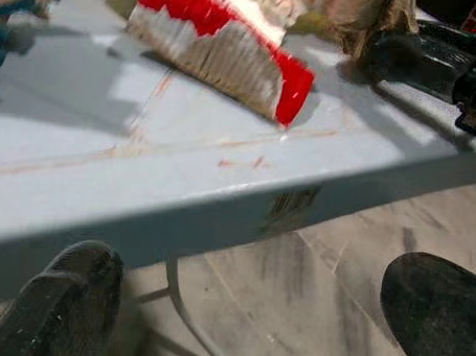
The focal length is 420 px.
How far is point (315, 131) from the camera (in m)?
0.24
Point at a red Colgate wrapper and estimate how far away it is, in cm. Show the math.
Position in the image: (189, 20)
Edges: (202, 79), (245, 16)
Size in the image = √((245 - 202)² + (79 - 16)²) = 76 px
Physical size ≈ 4.2 cm
Distance from the camera = focal length · physical size / size in the image = 420 · 4.2 / 76 = 23.2 cm
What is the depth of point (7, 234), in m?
0.14
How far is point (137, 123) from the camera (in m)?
0.20
